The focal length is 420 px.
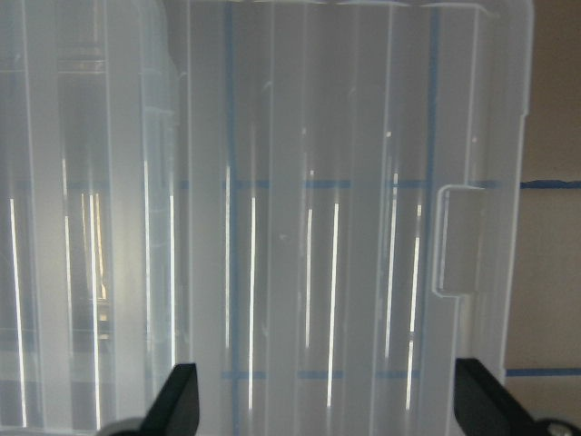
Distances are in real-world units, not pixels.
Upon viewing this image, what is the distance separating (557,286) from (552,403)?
158 mm

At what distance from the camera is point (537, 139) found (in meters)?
0.50

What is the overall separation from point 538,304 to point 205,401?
1.396 ft

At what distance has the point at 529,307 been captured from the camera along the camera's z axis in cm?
52.7

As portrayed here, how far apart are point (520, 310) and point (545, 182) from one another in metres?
0.16

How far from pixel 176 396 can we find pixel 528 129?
1.679 feet

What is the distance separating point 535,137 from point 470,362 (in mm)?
451

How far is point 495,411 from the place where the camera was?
0.379 ft

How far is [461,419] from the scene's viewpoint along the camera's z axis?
0.465ft

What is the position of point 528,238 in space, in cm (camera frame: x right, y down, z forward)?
(28.8, 2.5, 51.5)

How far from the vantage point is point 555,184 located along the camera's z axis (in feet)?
1.66

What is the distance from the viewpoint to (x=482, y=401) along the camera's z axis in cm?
12.4

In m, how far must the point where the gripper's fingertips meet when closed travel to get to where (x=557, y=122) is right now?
0.48

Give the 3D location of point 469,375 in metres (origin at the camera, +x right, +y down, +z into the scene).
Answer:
(0.056, 0.050, 0.133)

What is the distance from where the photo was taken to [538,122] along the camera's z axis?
496 millimetres

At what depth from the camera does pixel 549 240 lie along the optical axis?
0.52 m

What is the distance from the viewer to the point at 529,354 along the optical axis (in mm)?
536

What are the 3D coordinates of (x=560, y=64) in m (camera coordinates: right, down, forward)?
(0.311, -0.179, 0.487)

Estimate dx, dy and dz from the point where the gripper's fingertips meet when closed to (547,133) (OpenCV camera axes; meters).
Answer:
(0.290, -0.158, 0.337)

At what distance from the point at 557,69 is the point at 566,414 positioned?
0.44m
